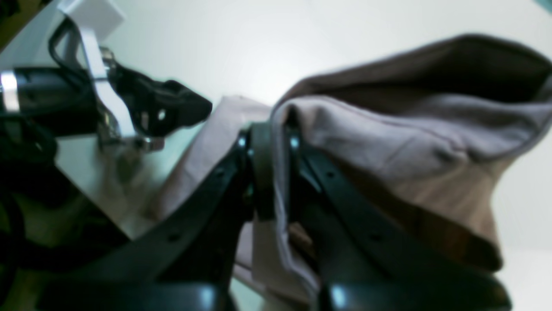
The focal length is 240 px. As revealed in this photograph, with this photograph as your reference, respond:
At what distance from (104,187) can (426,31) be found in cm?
45.2

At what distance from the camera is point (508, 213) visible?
23.3 cm

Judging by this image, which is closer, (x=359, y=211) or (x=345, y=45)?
(x=359, y=211)

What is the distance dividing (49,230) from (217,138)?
48.58 inches

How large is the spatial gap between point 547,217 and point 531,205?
1.6cm

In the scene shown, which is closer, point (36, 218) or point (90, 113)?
point (90, 113)

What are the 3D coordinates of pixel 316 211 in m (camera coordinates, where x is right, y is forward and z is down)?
(0.013, 0.079, 0.018)

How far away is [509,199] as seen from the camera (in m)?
0.24

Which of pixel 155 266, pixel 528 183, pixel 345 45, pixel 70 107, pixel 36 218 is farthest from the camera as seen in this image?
pixel 36 218

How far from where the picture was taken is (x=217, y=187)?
0.252 feet

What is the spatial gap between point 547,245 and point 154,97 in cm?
39.1

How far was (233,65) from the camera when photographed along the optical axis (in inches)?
12.37

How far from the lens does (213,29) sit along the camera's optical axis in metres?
0.34

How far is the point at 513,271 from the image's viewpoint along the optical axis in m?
0.21

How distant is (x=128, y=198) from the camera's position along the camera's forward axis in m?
0.26

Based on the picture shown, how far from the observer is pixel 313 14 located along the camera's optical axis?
1.128ft

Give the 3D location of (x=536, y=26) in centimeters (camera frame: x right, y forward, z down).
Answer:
(35.9, 31.8, -17.8)

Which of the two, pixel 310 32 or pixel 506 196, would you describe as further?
pixel 310 32

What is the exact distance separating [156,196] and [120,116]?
0.10m

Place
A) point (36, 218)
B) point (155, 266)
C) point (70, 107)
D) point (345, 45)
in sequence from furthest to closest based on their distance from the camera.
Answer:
point (36, 218) > point (345, 45) > point (70, 107) > point (155, 266)

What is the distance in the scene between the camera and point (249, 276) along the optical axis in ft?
0.72

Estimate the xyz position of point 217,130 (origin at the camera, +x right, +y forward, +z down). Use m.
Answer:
(-0.069, 0.277, -0.030)

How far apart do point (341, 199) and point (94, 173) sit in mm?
304
